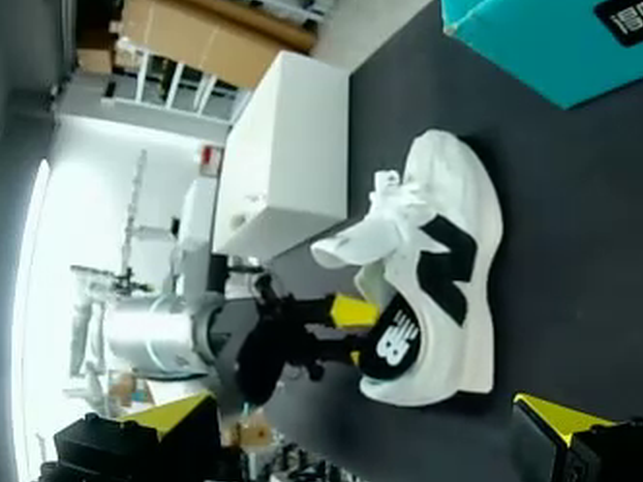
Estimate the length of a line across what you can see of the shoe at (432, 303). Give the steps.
True size ≈ 23.5 cm
Edge pixels: (386, 173), (463, 390)
Apparent size = √((463 - 386)² + (390 - 173)²) = 230 px
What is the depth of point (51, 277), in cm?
361.3
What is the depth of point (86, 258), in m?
3.863
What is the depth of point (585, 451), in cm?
6.7
